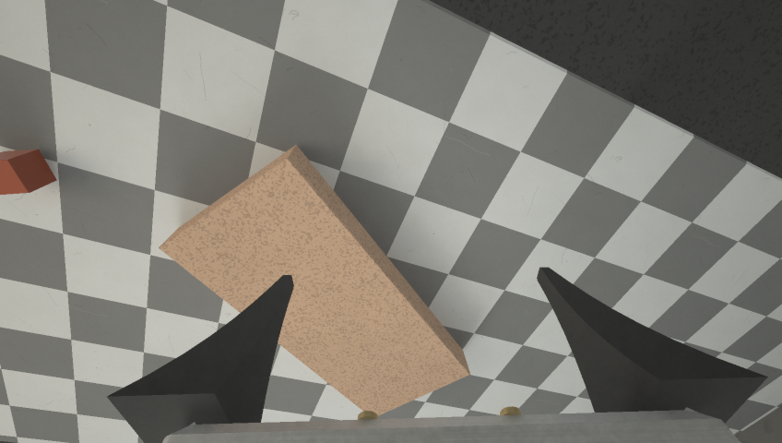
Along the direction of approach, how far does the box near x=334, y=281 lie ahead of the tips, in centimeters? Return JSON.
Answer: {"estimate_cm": 7.5}
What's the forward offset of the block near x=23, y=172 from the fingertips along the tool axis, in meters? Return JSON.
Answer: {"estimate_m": 0.079}
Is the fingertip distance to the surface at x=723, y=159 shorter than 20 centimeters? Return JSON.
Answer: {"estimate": false}
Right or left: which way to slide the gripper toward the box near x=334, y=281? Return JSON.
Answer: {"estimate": "left"}
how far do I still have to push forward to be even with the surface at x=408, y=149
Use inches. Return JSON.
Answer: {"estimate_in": 4.3}
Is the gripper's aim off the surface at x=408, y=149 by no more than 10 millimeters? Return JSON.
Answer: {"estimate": false}
